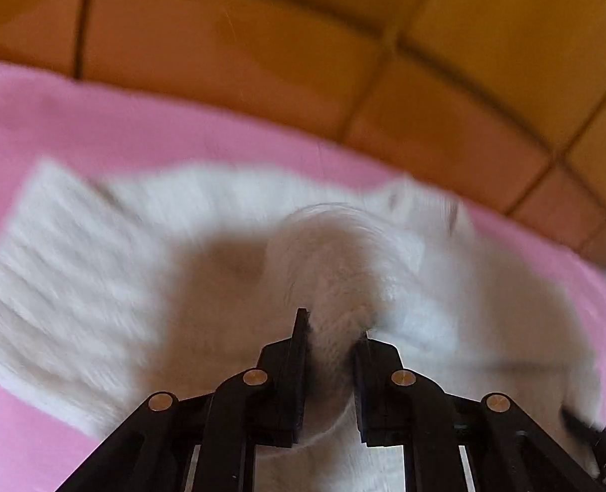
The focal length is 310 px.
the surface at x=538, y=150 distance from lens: 16.2 inches
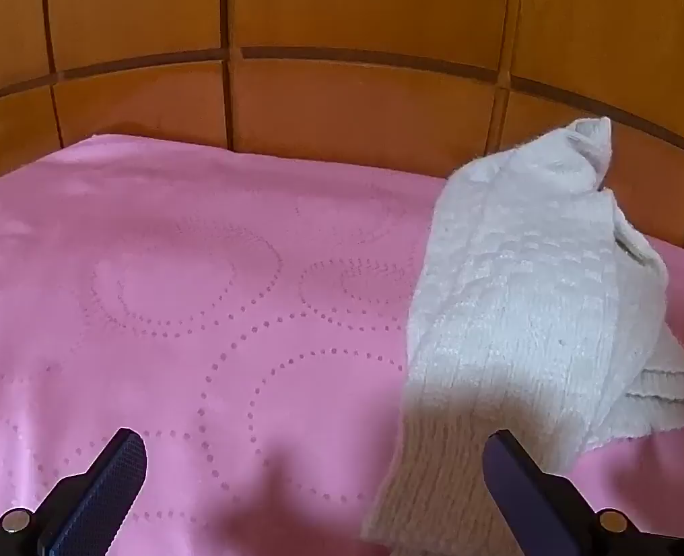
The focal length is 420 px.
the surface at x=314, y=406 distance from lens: 9.2 inches
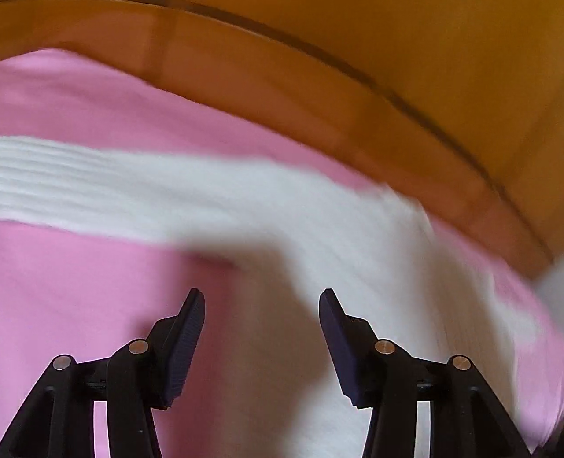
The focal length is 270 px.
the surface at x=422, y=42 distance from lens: 13.3 inches
